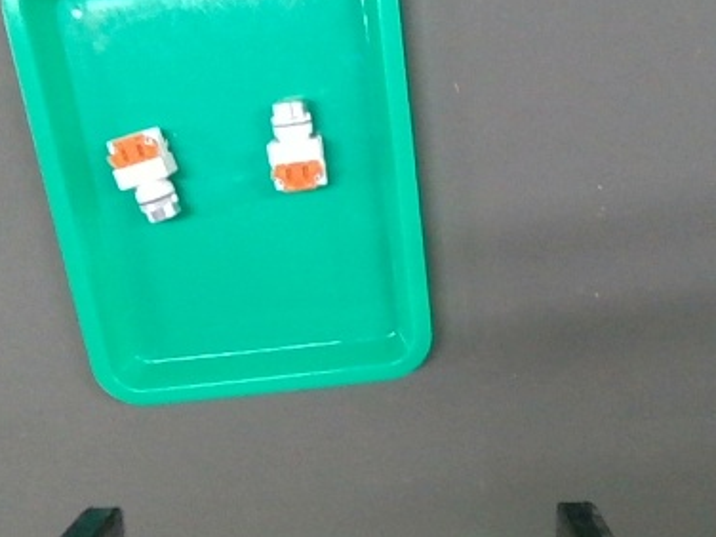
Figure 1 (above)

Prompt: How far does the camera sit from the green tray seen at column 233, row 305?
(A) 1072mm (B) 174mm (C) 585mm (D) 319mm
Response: (C) 585mm

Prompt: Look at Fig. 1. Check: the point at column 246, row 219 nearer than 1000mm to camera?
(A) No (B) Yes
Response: (B) Yes

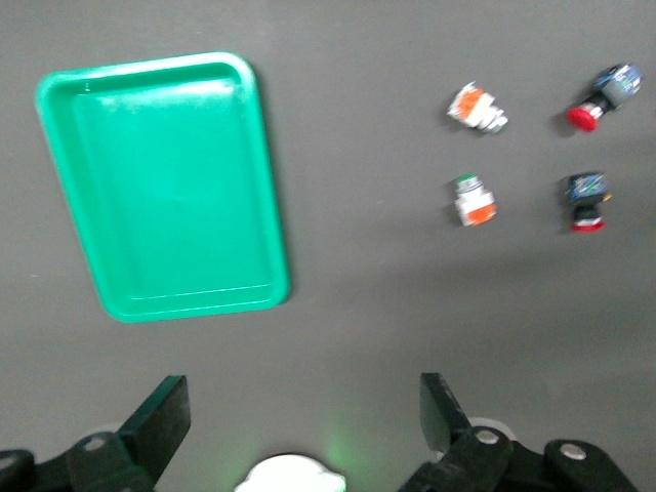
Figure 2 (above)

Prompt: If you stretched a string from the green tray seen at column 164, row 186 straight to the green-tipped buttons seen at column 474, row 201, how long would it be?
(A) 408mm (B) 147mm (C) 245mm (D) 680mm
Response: (A) 408mm

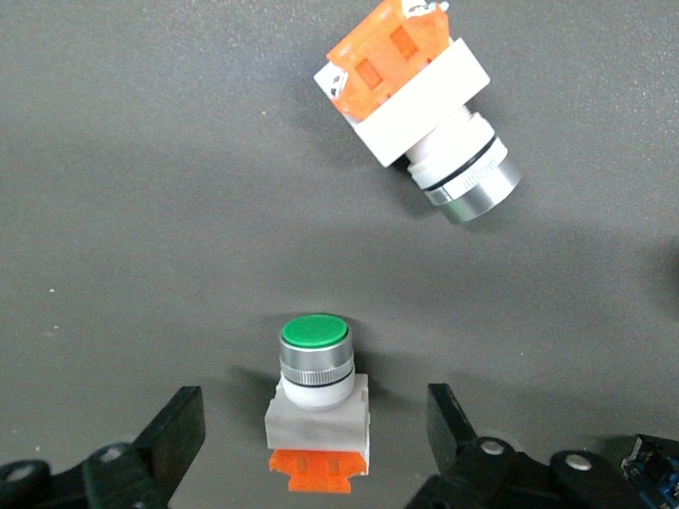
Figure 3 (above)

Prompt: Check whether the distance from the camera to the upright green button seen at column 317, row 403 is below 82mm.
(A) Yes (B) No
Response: (B) No

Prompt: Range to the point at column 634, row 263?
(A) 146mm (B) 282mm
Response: (A) 146mm

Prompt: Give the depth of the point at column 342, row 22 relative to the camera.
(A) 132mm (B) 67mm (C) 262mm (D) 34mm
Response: (A) 132mm

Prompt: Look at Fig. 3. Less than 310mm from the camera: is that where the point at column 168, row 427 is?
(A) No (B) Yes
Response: (B) Yes

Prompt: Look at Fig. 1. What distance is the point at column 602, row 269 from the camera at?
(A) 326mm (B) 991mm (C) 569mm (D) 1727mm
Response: (C) 569mm

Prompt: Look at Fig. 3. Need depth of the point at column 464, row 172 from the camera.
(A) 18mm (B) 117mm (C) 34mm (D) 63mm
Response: (B) 117mm

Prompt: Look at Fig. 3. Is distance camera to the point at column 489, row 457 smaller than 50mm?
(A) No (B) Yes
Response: (A) No

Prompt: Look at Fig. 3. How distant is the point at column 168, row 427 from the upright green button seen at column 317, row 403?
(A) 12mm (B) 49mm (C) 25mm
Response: (B) 49mm

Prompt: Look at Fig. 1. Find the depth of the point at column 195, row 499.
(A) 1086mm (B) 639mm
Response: (B) 639mm

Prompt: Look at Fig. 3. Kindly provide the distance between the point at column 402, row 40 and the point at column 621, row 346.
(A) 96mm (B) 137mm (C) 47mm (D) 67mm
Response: (B) 137mm

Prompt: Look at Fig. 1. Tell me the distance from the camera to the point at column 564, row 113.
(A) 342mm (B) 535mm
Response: (B) 535mm

